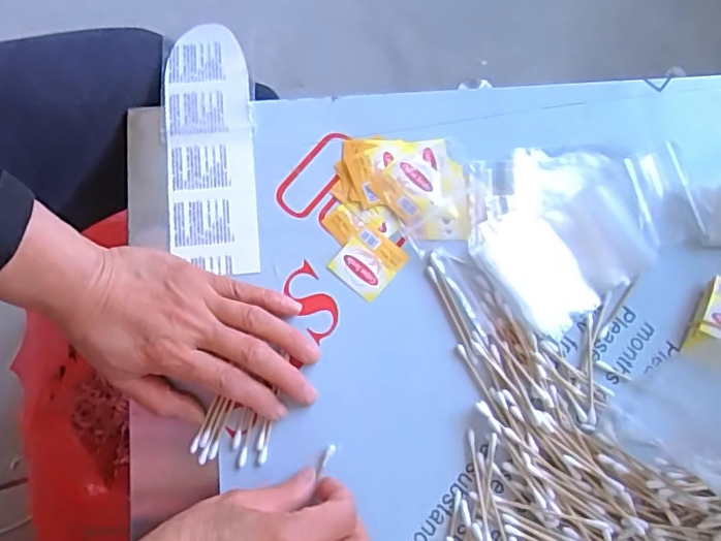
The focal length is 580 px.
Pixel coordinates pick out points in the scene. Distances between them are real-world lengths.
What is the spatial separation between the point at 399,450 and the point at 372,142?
211 millimetres

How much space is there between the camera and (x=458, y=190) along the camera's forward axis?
0.405m

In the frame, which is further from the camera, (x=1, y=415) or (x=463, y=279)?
(x=1, y=415)

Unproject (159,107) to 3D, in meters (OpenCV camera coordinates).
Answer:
(-0.143, -0.116, 0.414)

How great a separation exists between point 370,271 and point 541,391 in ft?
0.447

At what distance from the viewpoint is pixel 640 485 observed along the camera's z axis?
0.358 metres

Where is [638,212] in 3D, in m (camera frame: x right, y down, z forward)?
(0.193, -0.040, 0.401)

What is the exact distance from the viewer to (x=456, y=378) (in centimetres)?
38.3

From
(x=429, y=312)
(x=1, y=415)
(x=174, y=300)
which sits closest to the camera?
(x=174, y=300)

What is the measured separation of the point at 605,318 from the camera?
393 mm

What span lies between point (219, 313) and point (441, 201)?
16.8 centimetres

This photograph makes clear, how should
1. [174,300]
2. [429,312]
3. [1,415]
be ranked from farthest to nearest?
1. [1,415]
2. [429,312]
3. [174,300]

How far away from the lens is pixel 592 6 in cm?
101.5

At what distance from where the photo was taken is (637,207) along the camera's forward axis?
400mm

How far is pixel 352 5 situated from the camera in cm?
103.9

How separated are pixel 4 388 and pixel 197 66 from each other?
26.12 inches

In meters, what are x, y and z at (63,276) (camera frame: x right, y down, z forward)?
(-0.170, 0.003, 0.331)

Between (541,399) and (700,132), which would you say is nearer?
(541,399)

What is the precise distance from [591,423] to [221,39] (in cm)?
37.1

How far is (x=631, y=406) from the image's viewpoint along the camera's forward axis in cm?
38.1

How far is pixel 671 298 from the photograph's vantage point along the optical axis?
396mm

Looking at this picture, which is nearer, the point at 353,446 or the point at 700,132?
the point at 353,446

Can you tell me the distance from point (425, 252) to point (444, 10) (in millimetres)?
771
